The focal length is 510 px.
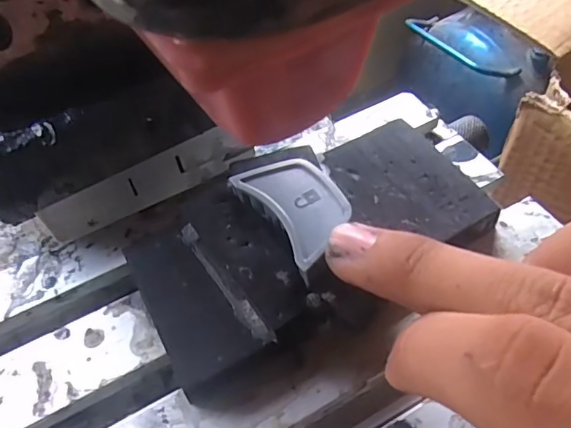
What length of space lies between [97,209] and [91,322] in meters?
0.084

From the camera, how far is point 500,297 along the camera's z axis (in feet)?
0.318

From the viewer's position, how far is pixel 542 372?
0.074 m

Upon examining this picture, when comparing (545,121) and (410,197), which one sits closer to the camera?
(410,197)

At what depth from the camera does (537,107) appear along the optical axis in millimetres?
280

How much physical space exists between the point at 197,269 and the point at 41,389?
52 millimetres

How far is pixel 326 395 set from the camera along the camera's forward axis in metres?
0.133

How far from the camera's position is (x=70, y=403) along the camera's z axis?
0.451ft

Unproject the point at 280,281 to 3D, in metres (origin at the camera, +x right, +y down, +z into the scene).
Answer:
(-0.001, 0.017, 0.132)

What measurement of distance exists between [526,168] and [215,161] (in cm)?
18.8

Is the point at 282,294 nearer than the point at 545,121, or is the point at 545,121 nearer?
the point at 282,294

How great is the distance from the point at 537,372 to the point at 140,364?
0.105 m

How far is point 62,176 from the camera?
0.167 meters

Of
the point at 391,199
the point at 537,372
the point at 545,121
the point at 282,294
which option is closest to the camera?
the point at 537,372

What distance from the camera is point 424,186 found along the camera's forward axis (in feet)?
0.524

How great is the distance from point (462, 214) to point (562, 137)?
0.160 metres

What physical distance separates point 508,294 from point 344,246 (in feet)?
0.131

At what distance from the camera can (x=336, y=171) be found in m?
0.166

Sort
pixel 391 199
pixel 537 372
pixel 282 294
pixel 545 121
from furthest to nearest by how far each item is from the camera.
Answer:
pixel 545 121, pixel 391 199, pixel 282 294, pixel 537 372

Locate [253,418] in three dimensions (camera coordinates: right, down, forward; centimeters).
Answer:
(-0.8, 5.3, 13.1)

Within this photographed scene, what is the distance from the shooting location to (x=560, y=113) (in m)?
0.272

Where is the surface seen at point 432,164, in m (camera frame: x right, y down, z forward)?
(0.048, -0.016, 0.165)

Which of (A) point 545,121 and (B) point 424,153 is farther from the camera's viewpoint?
(A) point 545,121
